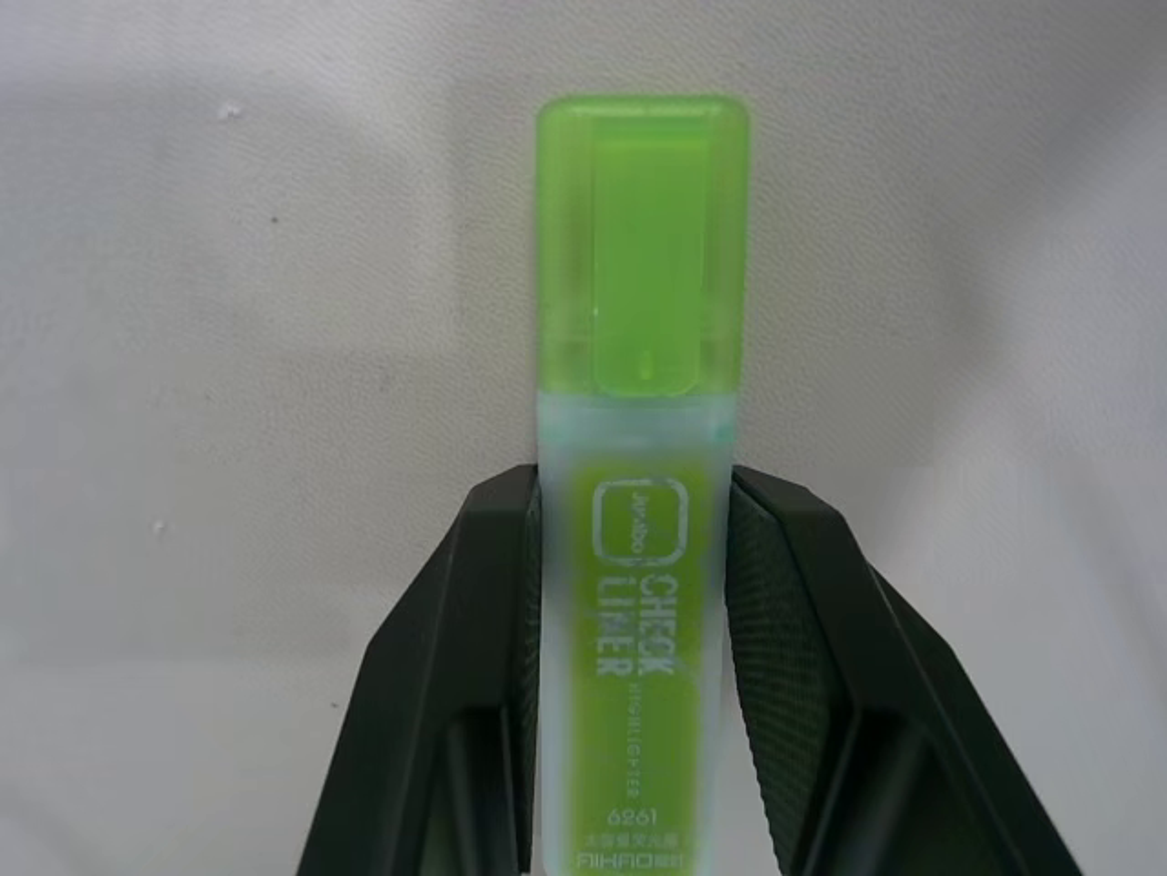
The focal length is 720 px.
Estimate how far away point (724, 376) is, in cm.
8.9
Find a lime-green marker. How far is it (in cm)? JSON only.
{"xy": [642, 174], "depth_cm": 8.3}
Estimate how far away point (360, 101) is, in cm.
8.5
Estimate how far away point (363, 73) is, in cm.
8.4
